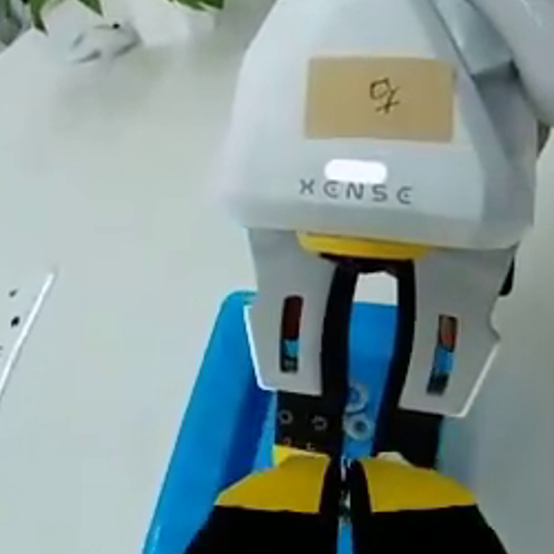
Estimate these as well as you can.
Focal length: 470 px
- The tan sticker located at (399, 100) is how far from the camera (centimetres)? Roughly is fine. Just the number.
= 8
